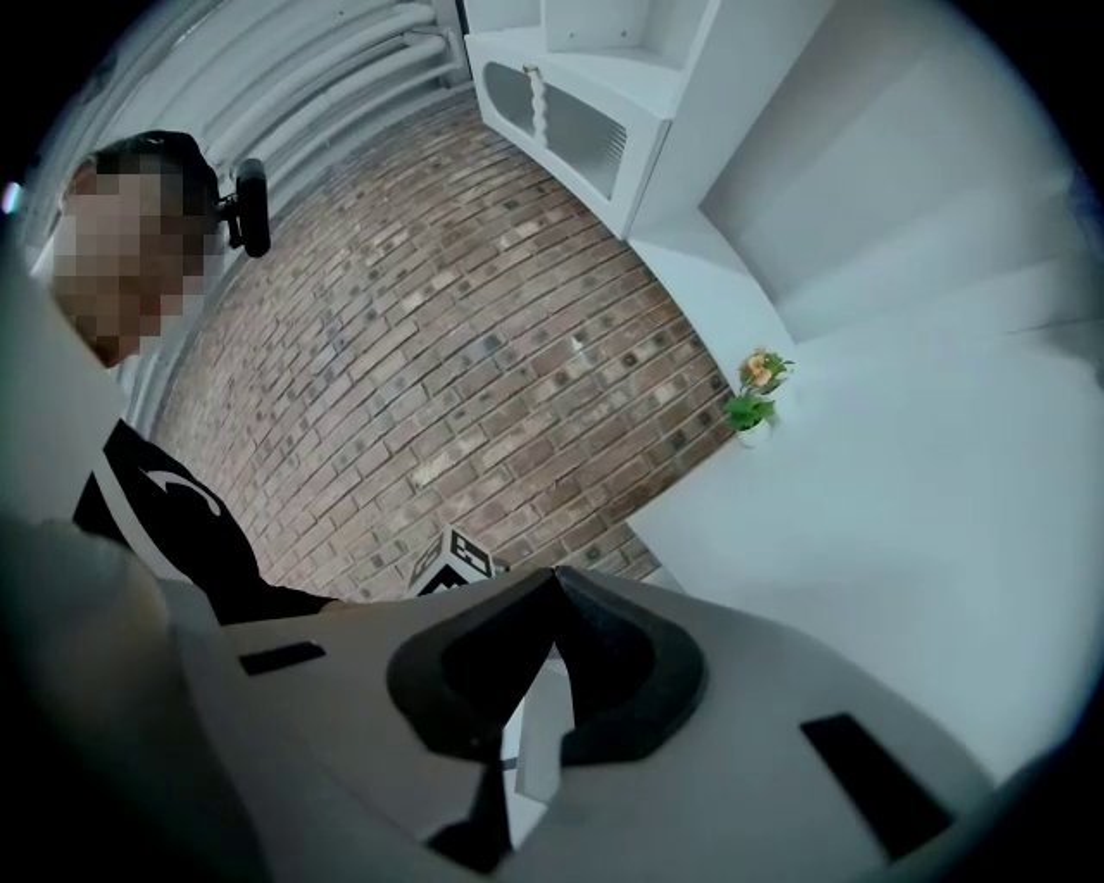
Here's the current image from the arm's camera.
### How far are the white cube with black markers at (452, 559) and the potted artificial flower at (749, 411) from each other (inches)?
~19.2 in

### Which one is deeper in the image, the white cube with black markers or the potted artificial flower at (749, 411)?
the potted artificial flower

